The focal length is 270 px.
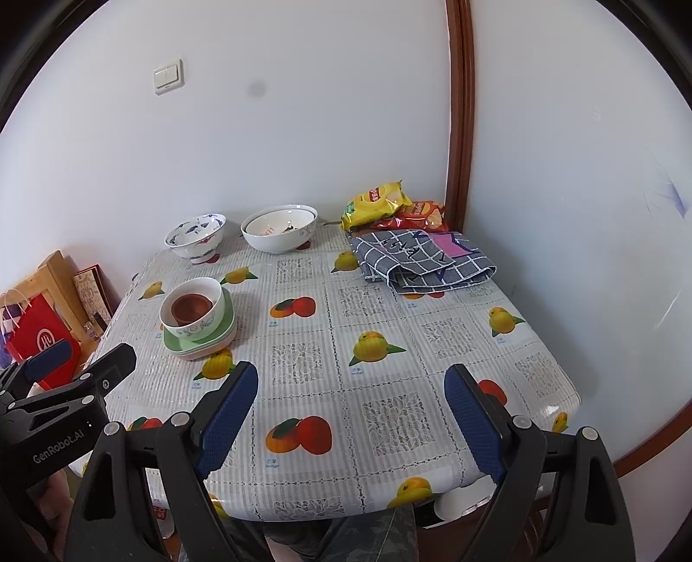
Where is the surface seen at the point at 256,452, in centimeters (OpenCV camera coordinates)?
(-11.7, 19.5, 27.2)

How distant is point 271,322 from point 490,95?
0.768 meters

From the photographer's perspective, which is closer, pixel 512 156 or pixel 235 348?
pixel 235 348

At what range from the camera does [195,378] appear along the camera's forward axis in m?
0.351

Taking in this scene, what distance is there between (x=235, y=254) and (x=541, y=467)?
71.0 centimetres

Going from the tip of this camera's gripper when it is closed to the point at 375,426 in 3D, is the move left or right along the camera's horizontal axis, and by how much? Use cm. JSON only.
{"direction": "right", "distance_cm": 2.9}

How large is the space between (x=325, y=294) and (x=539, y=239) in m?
0.494

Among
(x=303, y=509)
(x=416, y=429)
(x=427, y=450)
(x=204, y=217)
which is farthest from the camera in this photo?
(x=204, y=217)

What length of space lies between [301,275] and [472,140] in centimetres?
62.2

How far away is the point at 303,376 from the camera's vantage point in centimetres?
36.1

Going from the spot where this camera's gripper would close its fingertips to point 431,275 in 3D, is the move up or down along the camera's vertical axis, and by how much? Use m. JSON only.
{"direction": "up", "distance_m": 0.074}

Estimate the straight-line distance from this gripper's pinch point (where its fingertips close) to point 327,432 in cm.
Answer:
21.7

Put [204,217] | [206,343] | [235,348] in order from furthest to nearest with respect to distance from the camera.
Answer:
[204,217]
[235,348]
[206,343]

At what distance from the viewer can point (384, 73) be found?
0.531m

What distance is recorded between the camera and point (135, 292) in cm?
52.7

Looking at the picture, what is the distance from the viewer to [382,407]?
0.322m

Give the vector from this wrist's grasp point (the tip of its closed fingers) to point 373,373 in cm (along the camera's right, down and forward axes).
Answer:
(3.0, 7.5, 23.6)

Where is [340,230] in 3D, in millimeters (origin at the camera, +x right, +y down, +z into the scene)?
(-30, -176, 716)

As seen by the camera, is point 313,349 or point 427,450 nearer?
point 427,450

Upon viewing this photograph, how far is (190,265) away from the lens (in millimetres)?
611

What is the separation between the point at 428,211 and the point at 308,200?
1.115ft

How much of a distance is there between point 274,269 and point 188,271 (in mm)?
247

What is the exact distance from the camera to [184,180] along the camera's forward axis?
0.602m

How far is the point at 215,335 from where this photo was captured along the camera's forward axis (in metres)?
0.384

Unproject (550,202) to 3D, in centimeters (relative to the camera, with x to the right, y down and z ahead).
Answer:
(42.4, -19.7, 42.7)

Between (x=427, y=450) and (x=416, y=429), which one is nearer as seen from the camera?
(x=427, y=450)

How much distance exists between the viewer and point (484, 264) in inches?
19.09
